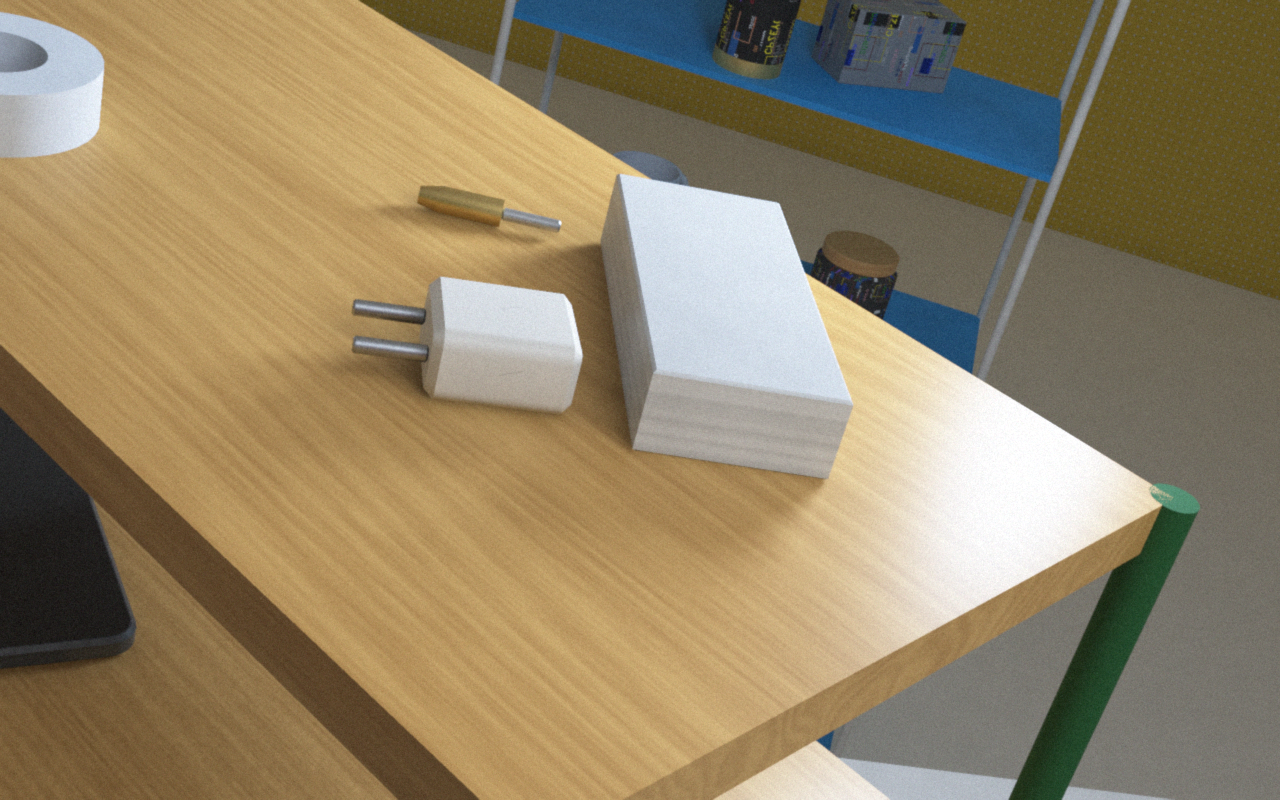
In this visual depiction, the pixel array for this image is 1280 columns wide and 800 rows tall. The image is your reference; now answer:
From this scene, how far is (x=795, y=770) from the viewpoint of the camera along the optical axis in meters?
0.58

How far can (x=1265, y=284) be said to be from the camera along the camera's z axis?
12.483 feet

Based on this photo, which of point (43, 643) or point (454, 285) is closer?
point (454, 285)

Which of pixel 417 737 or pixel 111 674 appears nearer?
pixel 417 737

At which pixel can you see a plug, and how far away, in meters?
[479, 208], 0.522 meters

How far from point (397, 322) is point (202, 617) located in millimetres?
164

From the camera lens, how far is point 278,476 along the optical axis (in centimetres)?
39.0

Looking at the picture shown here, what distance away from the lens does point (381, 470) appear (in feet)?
1.32

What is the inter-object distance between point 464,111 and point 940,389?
0.661ft

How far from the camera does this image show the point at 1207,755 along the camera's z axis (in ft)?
7.59

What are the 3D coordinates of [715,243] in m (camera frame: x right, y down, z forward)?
(0.021, -0.045, 0.496)

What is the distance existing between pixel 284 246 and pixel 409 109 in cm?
12.2

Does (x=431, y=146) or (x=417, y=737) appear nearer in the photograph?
(x=417, y=737)

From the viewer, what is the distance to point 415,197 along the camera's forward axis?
1.747 feet

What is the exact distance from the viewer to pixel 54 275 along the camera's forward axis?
1.451 ft

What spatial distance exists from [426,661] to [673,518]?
3.39 inches

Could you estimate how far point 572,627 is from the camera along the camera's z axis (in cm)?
36.8

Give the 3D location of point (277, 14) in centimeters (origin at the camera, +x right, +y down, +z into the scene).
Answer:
(-13.3, -14.2, 64.0)
